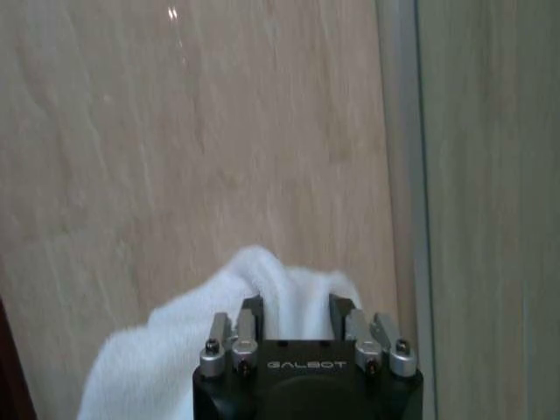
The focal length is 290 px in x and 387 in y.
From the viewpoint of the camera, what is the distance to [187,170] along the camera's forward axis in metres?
0.36

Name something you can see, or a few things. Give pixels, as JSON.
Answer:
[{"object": "towel", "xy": [174, 359]}]

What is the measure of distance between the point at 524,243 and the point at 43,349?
28.03 inches

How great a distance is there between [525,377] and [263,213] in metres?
0.46

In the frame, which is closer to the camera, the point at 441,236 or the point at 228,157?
the point at 228,157

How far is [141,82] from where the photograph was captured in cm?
33.7

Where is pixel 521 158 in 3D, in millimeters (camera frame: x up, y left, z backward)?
(69, -396, -465)

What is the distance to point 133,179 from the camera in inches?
13.70

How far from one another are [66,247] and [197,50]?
0.790 ft

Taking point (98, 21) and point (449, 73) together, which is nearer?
point (98, 21)

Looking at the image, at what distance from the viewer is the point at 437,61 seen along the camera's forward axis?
41.0cm

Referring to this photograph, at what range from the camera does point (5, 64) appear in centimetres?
30.5

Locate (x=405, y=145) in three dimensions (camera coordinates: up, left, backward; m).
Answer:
(0.071, -0.168, -0.387)

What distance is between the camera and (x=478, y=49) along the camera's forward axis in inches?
17.11

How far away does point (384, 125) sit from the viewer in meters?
0.42

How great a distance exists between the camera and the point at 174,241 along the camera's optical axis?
0.37m

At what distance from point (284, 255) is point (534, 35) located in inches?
18.92
